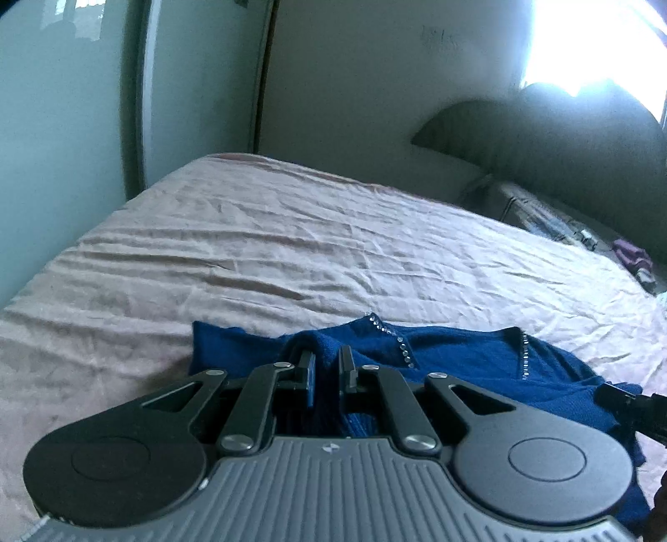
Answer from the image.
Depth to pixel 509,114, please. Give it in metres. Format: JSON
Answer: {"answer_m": 1.08}
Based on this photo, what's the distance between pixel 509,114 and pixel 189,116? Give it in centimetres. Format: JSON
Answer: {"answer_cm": 131}
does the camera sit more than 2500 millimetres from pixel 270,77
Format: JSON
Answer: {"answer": false}
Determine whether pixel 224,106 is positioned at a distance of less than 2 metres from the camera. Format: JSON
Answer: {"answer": true}
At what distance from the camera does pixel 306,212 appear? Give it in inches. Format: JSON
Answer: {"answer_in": 18}
